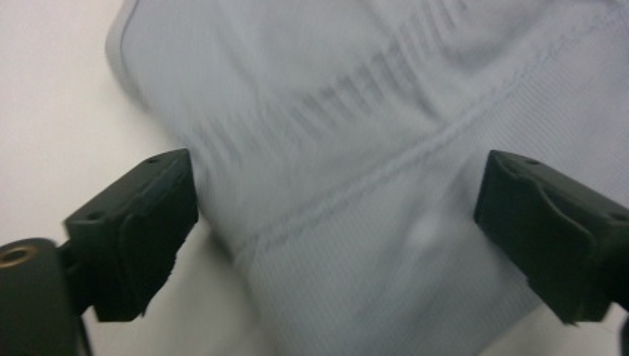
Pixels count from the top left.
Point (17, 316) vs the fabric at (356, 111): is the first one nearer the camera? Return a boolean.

True

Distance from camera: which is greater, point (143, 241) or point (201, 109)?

Point (201, 109).

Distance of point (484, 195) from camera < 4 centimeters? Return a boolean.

False

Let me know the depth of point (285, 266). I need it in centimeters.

8.3 centimeters.

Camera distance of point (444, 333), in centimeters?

8.5 centimeters.

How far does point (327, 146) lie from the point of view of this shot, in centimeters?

9.6 centimeters.

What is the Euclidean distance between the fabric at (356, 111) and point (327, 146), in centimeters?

1.5 centimeters.

